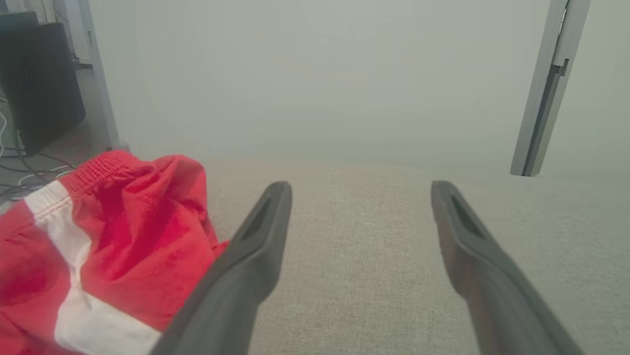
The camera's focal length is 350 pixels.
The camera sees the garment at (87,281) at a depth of 8.1 in.
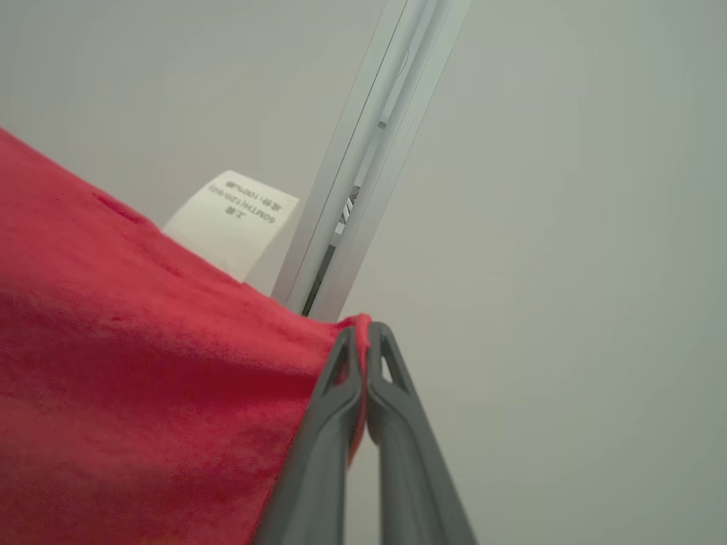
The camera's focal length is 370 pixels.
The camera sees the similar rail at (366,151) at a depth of 14.3 in.
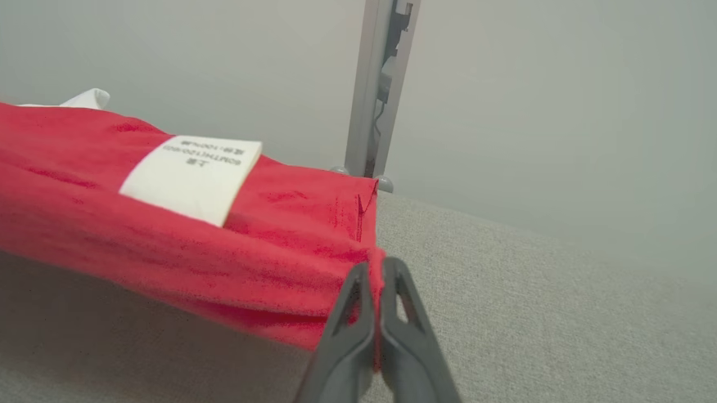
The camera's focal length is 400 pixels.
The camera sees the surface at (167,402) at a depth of 6.5 in.
